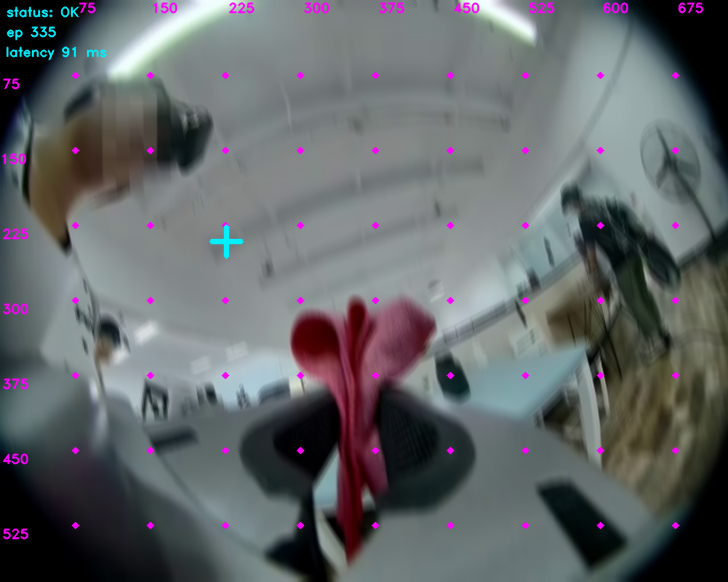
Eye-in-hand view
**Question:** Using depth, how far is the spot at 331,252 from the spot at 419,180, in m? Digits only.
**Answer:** 2.38

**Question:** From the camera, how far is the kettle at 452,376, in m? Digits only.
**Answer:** 0.71

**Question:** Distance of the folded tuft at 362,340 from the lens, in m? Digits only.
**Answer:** 0.10

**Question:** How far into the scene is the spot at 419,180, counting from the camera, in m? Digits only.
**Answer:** 2.70

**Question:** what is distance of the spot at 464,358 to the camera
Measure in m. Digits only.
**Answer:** 1.11

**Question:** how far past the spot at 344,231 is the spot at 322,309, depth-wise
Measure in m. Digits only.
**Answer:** 1.94

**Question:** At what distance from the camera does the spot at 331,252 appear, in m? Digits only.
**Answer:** 3.84

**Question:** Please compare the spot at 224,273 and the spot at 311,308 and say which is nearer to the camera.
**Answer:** spot at 224,273

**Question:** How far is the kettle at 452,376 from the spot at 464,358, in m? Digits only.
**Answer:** 0.52

